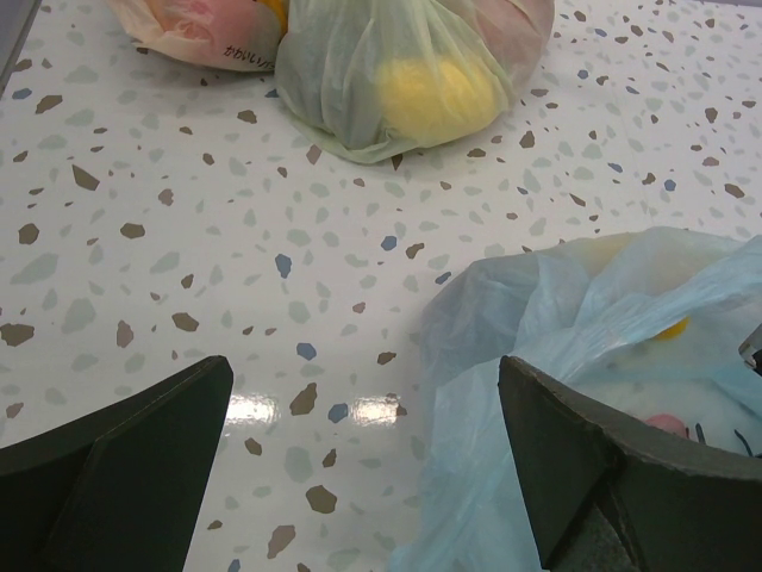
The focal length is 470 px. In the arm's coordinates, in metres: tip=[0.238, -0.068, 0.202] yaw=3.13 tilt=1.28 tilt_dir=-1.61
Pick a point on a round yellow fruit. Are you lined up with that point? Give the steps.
Round yellow fruit: at (437, 101)
Where the gripper would land if lowered vertically: (345, 442)
Gap right in the image ~ 0.058 m
Gap up in the image ~ 0.239 m
Image right, in the arm's axes = (cos(yaw), sin(yaw)) = (cos(3.13), sin(3.13)) = (-1.000, 0.012)
Image up, in the arm's axes = (-sin(yaw), cos(yaw)) = (-0.012, -1.000)
Move = gap right * image right + gap up * image up = 0.058 * (-1.000, 0.012) + 0.239 * (-0.012, -1.000) = (-0.061, -0.238) m
Target = tip + move = (0.238, -0.068) + (-0.061, -0.238) = (0.177, -0.306) m
Distance to move = sqrt((-0.061)**2 + (-0.238)**2) = 0.246 m
Lined up (within 0.02 m)? 0.246 >= 0.02, so no
